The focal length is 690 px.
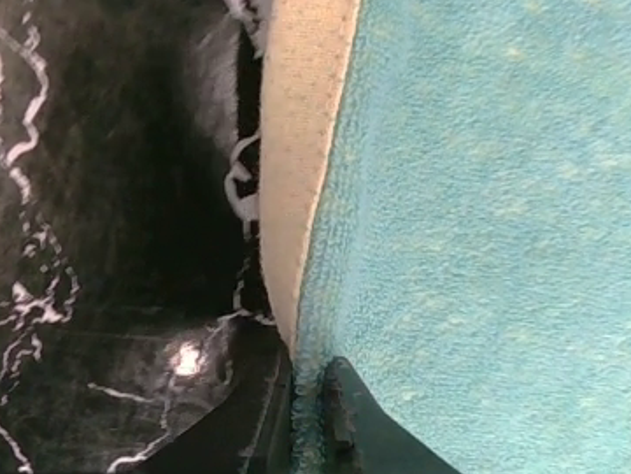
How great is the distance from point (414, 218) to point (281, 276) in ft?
0.117

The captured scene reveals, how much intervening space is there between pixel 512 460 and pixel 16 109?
15.4 cm

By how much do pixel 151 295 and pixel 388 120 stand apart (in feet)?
0.215

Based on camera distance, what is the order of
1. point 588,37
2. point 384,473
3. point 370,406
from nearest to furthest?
point 384,473, point 370,406, point 588,37

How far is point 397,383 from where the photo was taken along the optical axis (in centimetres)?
17.1

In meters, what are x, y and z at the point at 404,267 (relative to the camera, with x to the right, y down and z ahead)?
(0.021, 0.007, 0.162)

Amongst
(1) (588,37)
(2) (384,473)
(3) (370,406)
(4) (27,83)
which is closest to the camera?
(2) (384,473)

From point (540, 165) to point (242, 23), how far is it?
0.076m

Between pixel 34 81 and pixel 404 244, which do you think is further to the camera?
pixel 404 244

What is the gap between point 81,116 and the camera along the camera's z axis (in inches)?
5.42

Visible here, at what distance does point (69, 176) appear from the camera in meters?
0.141

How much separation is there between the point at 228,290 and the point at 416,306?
4.5 cm

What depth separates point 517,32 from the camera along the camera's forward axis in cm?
15.1

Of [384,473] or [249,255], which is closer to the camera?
[384,473]

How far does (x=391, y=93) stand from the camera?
0.488 feet

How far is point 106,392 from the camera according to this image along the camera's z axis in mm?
159

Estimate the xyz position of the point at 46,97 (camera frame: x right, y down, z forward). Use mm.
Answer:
(-52, -27, 135)

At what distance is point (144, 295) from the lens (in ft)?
0.503

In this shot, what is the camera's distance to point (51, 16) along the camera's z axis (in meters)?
0.130

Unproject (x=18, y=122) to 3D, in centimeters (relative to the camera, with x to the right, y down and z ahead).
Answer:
(-5.8, -2.2, 13.5)

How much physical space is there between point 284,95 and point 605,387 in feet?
0.405

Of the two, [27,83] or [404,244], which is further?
[404,244]

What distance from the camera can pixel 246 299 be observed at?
160 millimetres
